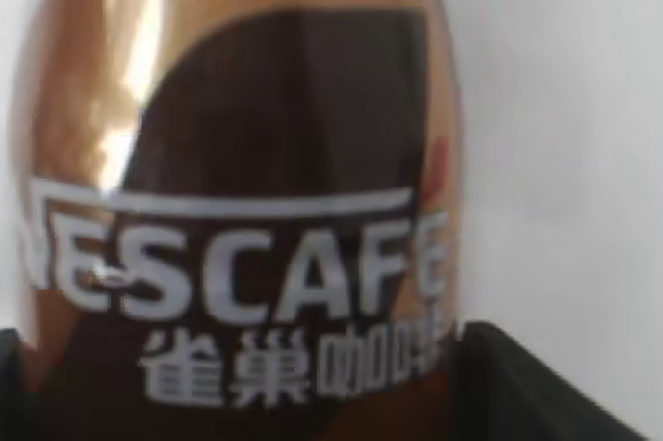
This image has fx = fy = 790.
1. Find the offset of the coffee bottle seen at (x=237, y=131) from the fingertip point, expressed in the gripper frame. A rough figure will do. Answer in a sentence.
The move is 0mm left, 45mm up and 26mm back.
